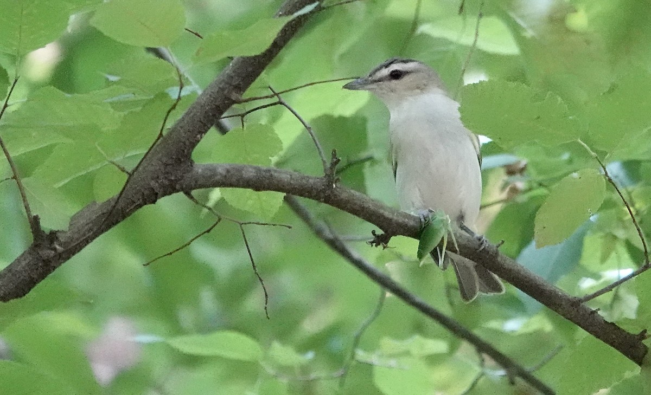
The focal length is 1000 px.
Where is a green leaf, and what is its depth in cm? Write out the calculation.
Pixel: (515, 114)
Endpoints: (461, 102), (578, 128)
Size in the image = √((578 − 461)² + (128 − 102)²) = 120 px
Real size ≈ 4.8 cm
Distance from the camera = focal length × real size / size in the image = 1000 × 4.8 / 120 = 40.0 cm
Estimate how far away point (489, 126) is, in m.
0.40
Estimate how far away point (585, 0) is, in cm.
51.5
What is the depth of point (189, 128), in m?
0.45
